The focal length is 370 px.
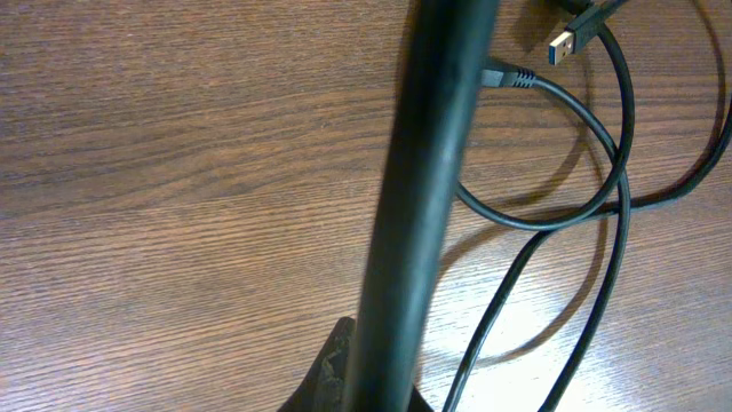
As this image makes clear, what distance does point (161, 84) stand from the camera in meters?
0.155

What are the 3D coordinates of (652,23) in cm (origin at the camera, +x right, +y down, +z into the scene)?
(17.5, -11.2, 22.5)

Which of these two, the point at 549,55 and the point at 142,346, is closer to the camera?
the point at 142,346

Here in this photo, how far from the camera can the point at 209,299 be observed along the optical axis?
0.163 metres

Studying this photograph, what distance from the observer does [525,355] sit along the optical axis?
0.682 feet

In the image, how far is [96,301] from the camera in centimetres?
15.1

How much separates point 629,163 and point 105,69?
0.911 ft

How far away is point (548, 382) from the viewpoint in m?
0.213

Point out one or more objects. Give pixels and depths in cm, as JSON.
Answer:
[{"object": "USB plug", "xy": [563, 47], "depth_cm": 19.7}]

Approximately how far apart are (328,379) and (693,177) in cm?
28.2

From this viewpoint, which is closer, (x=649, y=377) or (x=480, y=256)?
(x=480, y=256)

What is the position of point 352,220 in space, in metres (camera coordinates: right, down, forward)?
(-0.007, 0.007, 0.179)

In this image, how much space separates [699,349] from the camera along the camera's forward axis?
0.244 m

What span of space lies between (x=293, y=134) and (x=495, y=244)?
120 millimetres

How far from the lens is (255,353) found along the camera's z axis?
0.553 feet

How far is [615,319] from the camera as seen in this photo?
22.4cm

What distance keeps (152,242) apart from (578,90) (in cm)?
23.4

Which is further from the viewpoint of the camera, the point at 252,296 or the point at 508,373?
the point at 508,373
